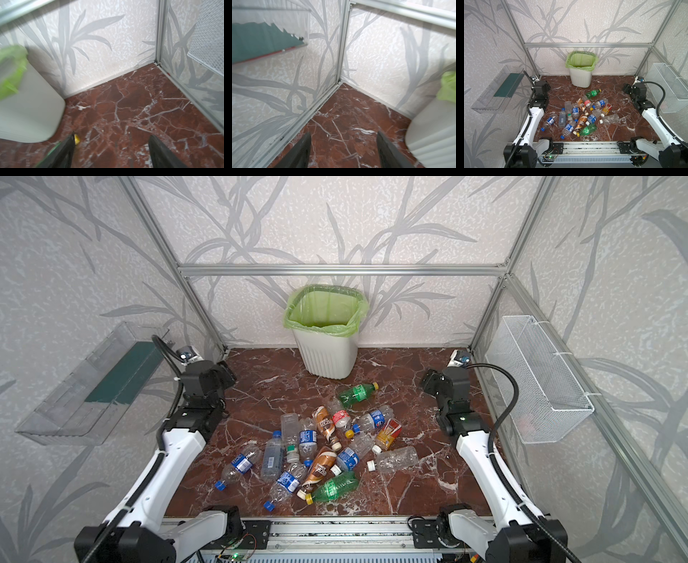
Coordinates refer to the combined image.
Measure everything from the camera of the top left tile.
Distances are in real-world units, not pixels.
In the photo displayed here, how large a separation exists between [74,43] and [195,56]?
0.470 m

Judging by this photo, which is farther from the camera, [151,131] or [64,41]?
[64,41]

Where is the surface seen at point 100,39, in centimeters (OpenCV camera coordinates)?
(-5.3, -19.0, 43.1)

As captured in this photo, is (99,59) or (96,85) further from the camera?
(96,85)

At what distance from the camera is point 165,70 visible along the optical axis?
0.462 meters

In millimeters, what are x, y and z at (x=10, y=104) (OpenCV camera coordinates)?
(-286, 55, 261)

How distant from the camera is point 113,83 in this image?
0.499 m

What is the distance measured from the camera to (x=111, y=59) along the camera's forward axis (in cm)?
50.6

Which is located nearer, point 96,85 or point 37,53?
point 37,53

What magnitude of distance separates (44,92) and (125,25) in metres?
0.432

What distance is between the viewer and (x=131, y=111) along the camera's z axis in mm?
378

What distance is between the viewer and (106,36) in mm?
429

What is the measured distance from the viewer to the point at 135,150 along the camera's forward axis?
0.298 meters

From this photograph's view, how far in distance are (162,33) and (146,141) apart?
43.3cm

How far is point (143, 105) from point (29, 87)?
0.418 metres

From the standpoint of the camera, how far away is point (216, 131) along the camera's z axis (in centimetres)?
27.3

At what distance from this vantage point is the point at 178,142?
0.918 feet

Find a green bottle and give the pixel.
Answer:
(54, 148)
